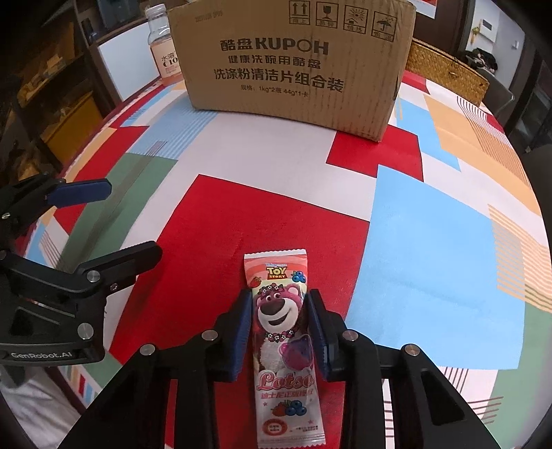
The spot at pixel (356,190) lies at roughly 16.1 centimeters from the camera.
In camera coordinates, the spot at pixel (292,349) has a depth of 9.7 centimeters.
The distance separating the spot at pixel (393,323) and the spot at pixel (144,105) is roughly 46.8 centimeters.
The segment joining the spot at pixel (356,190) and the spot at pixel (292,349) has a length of 12.8 centimeters.
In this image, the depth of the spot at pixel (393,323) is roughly 11.6 centimeters.
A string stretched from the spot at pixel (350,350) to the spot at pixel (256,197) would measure 12.7 centimeters.
